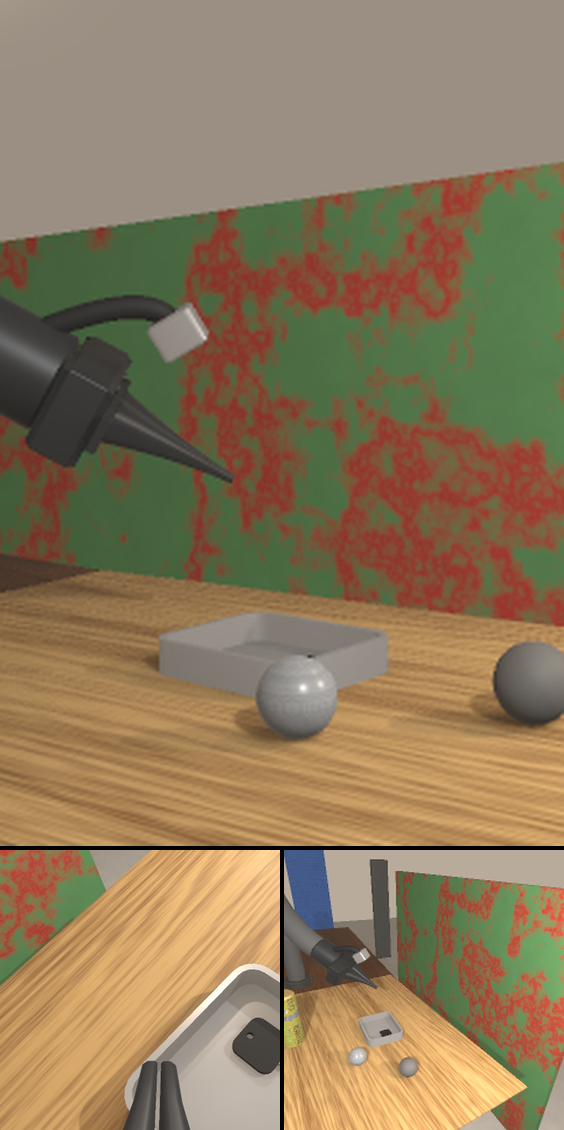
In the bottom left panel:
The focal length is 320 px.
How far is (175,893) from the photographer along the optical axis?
0.836ft

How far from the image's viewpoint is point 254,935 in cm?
21.9

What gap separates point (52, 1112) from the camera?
0.623ft

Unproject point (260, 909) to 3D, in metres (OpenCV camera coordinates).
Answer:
(0.090, -0.060, 0.228)

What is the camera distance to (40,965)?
0.813 ft

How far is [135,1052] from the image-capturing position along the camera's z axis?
196 mm

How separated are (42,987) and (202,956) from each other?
118mm

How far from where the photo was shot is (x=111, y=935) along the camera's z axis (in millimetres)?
248

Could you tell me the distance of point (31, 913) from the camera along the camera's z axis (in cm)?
62.2

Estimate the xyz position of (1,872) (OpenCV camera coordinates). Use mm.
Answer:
(-224, -192, 542)

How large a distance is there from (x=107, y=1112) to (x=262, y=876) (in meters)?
0.208

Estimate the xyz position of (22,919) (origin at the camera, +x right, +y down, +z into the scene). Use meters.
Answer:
(-0.219, -0.133, 0.617)

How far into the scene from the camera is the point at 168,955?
22.6cm

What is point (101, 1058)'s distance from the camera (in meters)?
0.199
